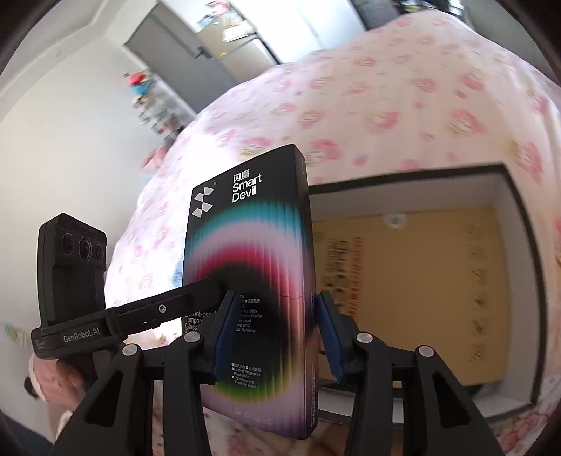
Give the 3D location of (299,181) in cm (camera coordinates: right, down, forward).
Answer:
(1.3, -3.6, 13.1)

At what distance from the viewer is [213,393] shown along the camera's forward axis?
124mm

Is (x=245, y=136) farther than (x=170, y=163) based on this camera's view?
No

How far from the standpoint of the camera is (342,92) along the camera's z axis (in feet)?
1.835

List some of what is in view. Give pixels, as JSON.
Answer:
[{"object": "open black container", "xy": [420, 196]}]

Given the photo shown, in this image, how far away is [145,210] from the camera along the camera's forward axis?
2.999 ft

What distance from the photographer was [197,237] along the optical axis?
166 millimetres

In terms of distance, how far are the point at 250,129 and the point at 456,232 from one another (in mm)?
668

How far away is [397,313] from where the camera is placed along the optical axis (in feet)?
0.771

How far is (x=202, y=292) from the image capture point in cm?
13.8

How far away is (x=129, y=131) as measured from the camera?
1752 mm

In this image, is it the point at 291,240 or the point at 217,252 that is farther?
the point at 217,252

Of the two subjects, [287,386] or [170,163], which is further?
[170,163]

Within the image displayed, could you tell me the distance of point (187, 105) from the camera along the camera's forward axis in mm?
2282

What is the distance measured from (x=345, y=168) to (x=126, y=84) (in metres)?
2.842

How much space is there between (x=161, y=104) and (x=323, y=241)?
262.4 cm

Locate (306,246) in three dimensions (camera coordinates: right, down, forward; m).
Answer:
(0.016, 0.004, 0.119)

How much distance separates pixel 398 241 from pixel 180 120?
2713mm
